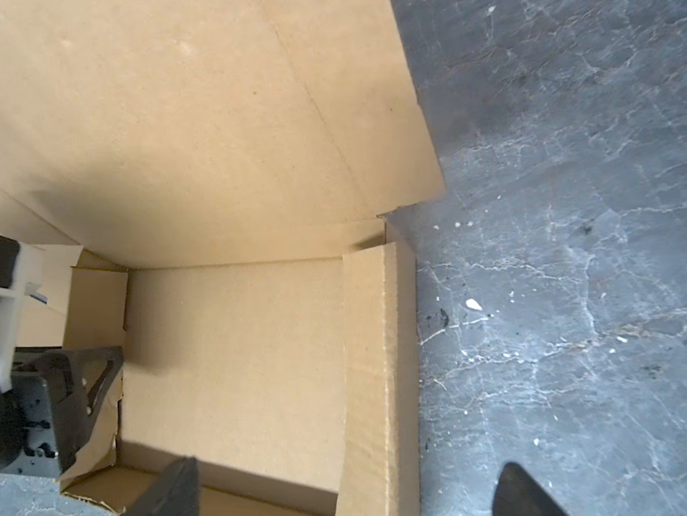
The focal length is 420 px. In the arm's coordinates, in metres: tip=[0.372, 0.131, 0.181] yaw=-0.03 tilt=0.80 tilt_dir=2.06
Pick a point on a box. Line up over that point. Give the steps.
Box: pixel (116, 45)
Spot straight below the gripper: (474, 391)
Offset right in the image ≈ -0.083 m
Offset up in the image ≈ 0.124 m
Image right, in the arm's axes = (cos(yaw), sin(yaw)) = (cos(-0.03), sin(-0.03)) = (1.000, -0.030)
Image up, in the arm's axes = (-sin(yaw), cos(yaw)) = (0.030, 1.000)
Move = offset right · image right + offset up · image up = -0.083 · (1.000, -0.030) + 0.124 · (0.030, 1.000) = (-0.079, 0.126) m
Target = tip + move = (0.372, 0.131) + (-0.079, 0.126) = (0.293, 0.257) m
Distance to move = √((-0.079)² + 0.126²) = 0.149 m
Lined up already (within 0.02 m)? 0.149 ≥ 0.02, so no
